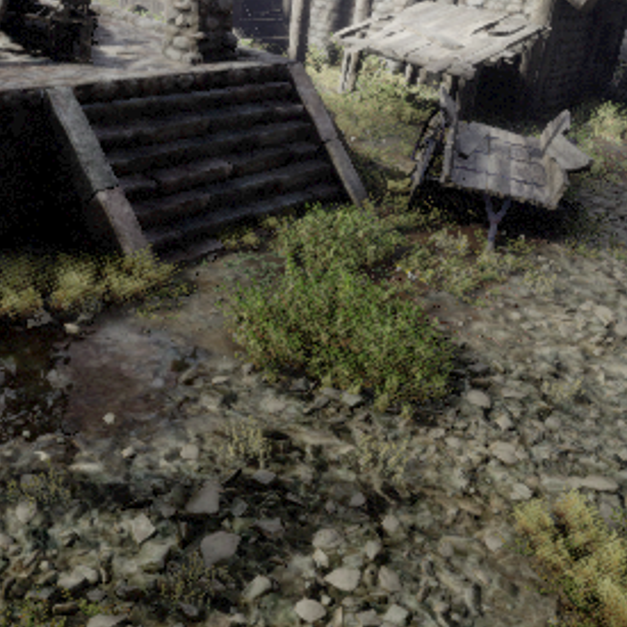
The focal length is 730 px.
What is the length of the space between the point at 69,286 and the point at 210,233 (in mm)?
2242

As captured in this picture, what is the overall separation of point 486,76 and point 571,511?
13.7 meters

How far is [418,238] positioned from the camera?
952 centimetres

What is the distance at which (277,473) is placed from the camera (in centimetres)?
529

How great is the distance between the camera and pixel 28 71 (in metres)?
8.60

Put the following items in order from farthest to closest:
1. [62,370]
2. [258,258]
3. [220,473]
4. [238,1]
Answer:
[238,1], [258,258], [62,370], [220,473]

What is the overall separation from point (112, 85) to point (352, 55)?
832 cm

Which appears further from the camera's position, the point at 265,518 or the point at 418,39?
the point at 418,39

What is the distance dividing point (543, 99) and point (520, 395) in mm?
12132

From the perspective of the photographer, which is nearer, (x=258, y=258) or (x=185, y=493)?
(x=185, y=493)

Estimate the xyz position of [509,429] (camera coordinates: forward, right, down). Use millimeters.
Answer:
(6081, 1639, 980)

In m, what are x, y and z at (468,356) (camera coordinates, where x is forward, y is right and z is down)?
(7.05, 1.50, 0.43)

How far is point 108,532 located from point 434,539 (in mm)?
2156

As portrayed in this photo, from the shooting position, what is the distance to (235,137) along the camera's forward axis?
9229mm

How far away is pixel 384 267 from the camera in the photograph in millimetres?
8600

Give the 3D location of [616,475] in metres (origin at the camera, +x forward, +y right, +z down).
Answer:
(5.72, 2.39, 1.28)

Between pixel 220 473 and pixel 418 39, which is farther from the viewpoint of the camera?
pixel 418 39

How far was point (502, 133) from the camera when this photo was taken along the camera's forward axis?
1201cm

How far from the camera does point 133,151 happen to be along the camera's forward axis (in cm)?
833

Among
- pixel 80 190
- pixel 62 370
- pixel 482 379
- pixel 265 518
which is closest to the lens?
pixel 265 518

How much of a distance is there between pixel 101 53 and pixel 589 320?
713 cm

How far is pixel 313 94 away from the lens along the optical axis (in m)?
10.3

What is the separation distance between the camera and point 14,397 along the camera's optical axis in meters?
5.71
